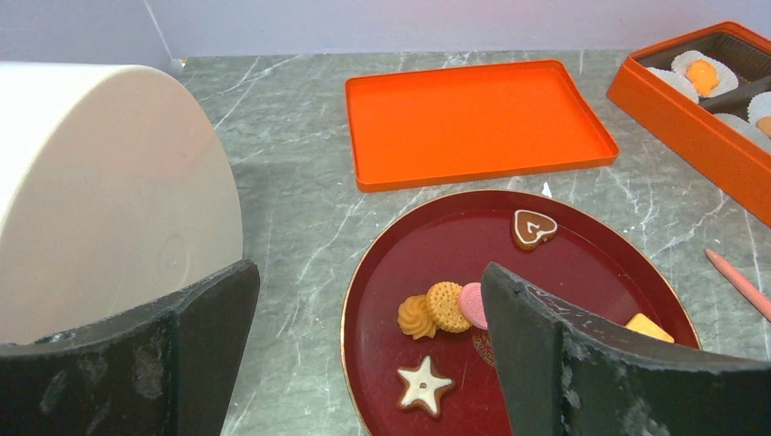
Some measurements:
Is less or more of the brown heart cookie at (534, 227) found on the photo's left half than on its right half? Return JSON. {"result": "less"}
A caption banner slides in from one edge of the photo. From which edge, bottom or top, must it come to cover the brown heart cookie before the star? Return JSON. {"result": "top"}
If the photo were read like a map with north at the top, which of the brown heart cookie or the star would be further south? Return JSON. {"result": "the star"}
